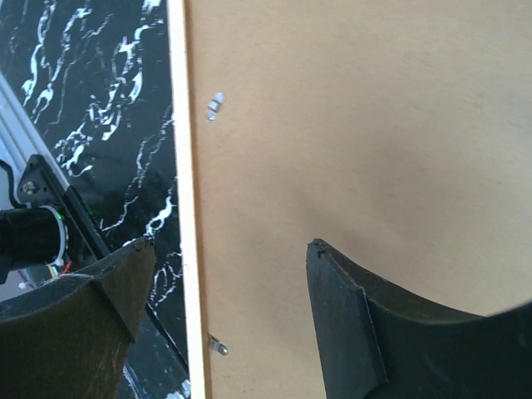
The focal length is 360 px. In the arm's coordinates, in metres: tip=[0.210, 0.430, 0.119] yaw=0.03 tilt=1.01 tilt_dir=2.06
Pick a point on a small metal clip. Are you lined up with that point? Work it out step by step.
Small metal clip: pixel (214, 104)
Going straight down, the gripper lands at: (315, 230)
Gap right in the picture ~ -0.074 m
Gap up in the picture ~ 0.088 m
Picture right, in the arm's axes = (cos(yaw), sin(yaw)) = (cos(0.03), sin(0.03)) = (1.000, 0.030)
Picture up, in the arm's axes = (-sin(yaw), cos(yaw)) = (-0.030, 1.000)
Move = gap right * picture right + gap up * picture up = -0.074 * (1.000, 0.030) + 0.088 * (-0.030, 1.000) = (-0.077, 0.086) m
Goal = tip + move = (0.210, 0.430) + (-0.077, 0.086) = (0.133, 0.516) m
Length of the move = sqrt((-0.077)**2 + 0.086**2) = 0.115 m
Lined up (within 0.02 m)? 0.115 >= 0.02, so no
